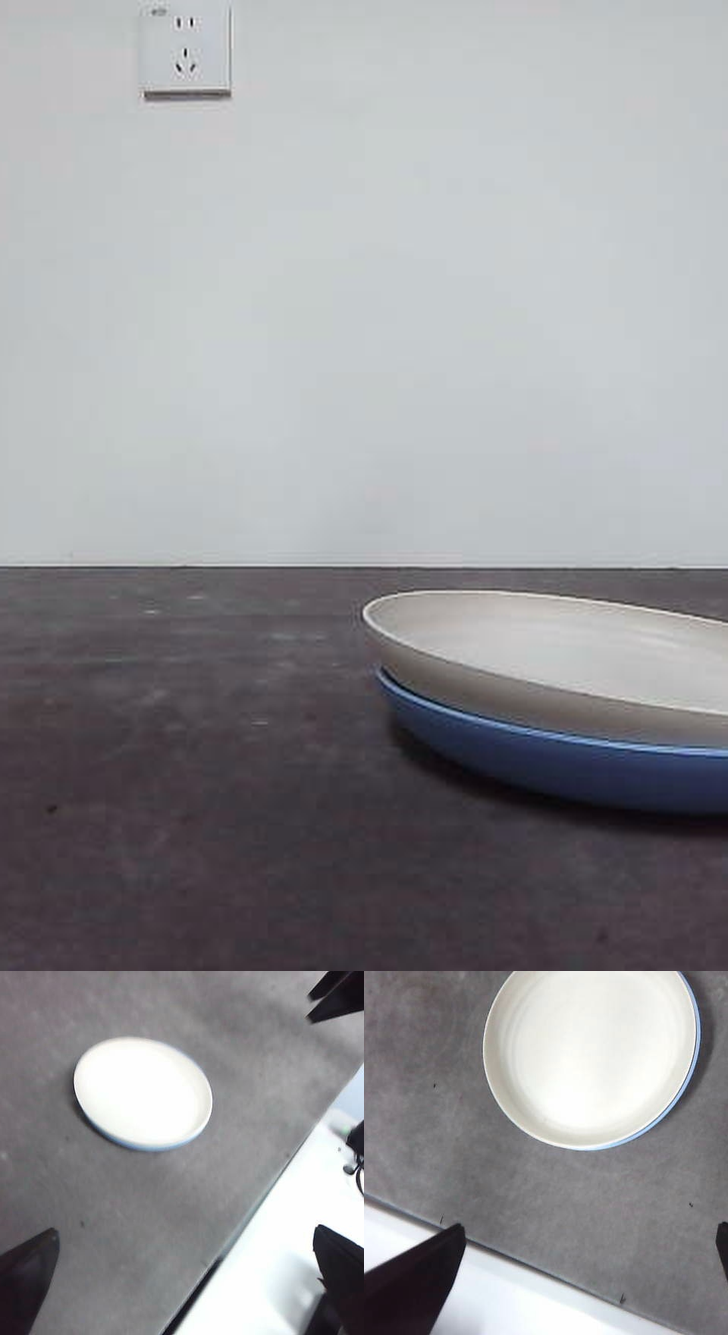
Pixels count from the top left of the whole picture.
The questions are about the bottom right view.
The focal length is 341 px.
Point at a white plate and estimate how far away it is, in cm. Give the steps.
Position in the image: (588, 1054)
Edges: (483, 1060), (696, 1060)
Span in pixels = 696 - 483 = 213 px
Physical span ~ 20.9 cm
Depth = focal length * physical span / span in pixels = 341 * 20.9 / 213 = 33.5 cm
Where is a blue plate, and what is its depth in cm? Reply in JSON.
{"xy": [692, 1054], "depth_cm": 30.4}
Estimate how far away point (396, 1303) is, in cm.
8.7
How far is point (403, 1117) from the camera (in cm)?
42.2
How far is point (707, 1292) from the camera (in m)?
0.297
